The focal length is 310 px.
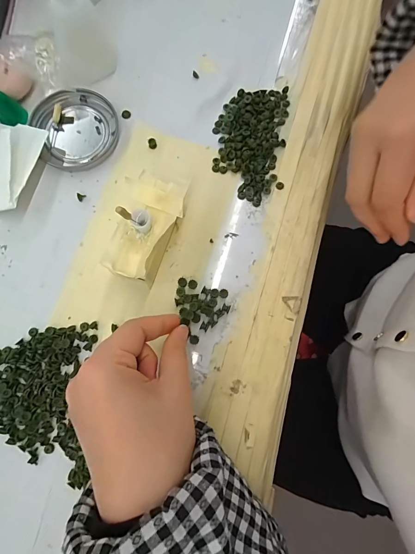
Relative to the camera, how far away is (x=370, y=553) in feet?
1.239

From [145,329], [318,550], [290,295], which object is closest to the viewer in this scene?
[145,329]

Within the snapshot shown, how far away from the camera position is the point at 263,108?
29.3cm

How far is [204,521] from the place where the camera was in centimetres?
14.1

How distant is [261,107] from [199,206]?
114 millimetres

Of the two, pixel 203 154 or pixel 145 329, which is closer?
pixel 145 329

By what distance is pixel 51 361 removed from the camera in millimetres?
244

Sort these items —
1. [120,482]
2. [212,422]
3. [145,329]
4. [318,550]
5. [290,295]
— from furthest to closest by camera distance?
[318,550], [290,295], [212,422], [145,329], [120,482]

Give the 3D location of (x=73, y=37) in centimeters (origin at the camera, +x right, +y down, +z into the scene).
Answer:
(-11.3, -20.1, 26.2)

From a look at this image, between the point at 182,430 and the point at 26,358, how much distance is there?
148 mm

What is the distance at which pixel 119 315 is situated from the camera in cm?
25.5

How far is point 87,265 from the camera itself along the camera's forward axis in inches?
10.49

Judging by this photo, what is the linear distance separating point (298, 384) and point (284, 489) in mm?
149

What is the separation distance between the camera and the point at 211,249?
0.888ft

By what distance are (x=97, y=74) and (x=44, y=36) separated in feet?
0.180

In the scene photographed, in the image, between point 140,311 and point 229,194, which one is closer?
point 140,311

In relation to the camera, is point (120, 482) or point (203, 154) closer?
point (120, 482)

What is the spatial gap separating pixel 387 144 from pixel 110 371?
0.706 ft

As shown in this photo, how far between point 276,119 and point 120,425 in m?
0.285

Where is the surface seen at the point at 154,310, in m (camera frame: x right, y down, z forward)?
(-0.043, 0.027, 0.255)

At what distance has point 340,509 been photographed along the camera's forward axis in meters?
0.415

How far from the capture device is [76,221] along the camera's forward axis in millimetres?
273

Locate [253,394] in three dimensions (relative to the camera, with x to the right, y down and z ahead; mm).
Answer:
(37, 93, 248)
